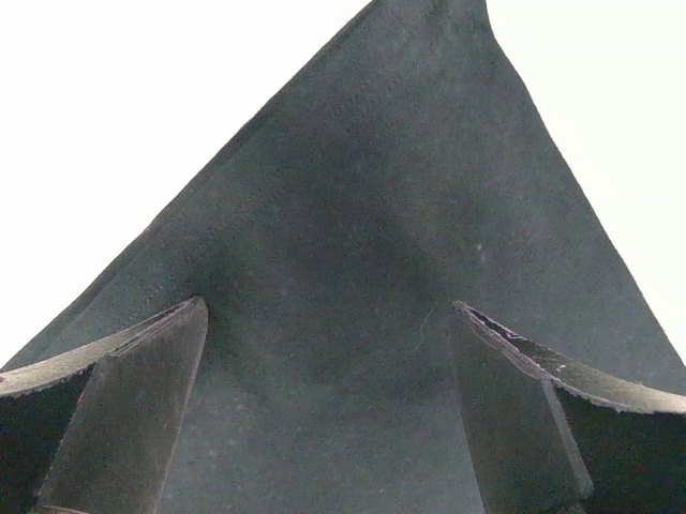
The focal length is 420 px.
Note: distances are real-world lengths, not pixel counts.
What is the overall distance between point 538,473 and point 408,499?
126 millimetres

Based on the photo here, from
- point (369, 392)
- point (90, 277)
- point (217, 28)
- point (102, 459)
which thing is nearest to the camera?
point (102, 459)

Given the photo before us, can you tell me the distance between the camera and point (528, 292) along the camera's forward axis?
0.163 metres

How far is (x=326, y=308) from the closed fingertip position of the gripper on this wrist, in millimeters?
2

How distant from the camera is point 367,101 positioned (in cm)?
13.1

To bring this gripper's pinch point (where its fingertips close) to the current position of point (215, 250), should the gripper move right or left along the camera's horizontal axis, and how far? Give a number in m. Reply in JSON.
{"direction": "left", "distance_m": 0.036}

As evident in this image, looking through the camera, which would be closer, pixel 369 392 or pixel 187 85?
pixel 187 85

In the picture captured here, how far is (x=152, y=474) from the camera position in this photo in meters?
0.109

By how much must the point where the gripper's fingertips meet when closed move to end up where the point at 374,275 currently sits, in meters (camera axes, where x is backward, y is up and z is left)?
(-0.001, 0.012, -0.018)

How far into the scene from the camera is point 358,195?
140 mm

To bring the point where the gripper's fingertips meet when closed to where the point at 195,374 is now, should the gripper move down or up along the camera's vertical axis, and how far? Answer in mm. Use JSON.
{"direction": "down", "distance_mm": 21}

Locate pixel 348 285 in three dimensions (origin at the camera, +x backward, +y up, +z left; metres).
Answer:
(-0.150, -0.009, -0.003)

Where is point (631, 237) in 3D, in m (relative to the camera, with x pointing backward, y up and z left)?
(-0.161, 0.009, -0.113)

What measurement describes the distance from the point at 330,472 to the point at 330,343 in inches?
2.40

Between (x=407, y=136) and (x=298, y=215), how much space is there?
4.4 centimetres

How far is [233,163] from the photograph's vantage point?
0.134 m

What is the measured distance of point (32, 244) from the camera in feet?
0.452

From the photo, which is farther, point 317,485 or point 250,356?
point 317,485

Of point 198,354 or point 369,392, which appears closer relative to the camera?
point 198,354

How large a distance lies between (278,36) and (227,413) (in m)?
0.132

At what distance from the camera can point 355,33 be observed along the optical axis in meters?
0.124

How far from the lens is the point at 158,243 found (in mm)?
137

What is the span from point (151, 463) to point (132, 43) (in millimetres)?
118

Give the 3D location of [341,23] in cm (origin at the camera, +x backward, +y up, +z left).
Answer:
(-12.7, 7.2, 0.0)

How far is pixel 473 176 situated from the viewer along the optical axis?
0.144 metres

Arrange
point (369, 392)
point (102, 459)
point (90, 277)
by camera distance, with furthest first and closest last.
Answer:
point (369, 392) > point (90, 277) > point (102, 459)

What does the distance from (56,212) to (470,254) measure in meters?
0.142
